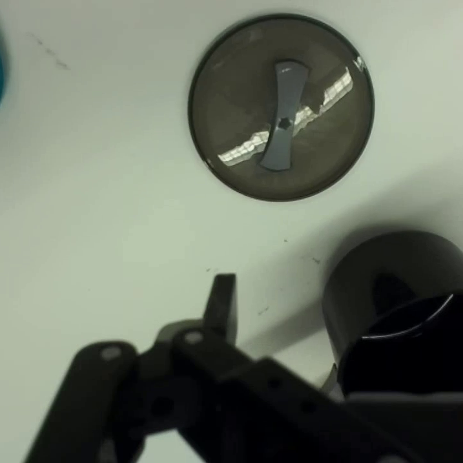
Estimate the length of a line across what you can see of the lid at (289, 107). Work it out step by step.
Physical span ≈ 11.2 cm
Endpoints: (189, 107), (372, 107)
Span in pixels = 372 − 189 = 183 px
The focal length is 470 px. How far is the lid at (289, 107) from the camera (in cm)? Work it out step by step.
Distance = focal length × physical span ÷ span in pixels = 470 × 11.2 ÷ 183 = 28.8 cm
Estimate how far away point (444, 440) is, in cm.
8.6
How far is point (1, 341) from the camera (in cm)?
35.9
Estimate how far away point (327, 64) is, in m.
0.277
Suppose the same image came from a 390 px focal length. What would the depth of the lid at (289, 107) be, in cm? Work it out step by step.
Distance = focal length × physical span ÷ span in pixels = 390 × 11.2 ÷ 183 = 23.9 cm
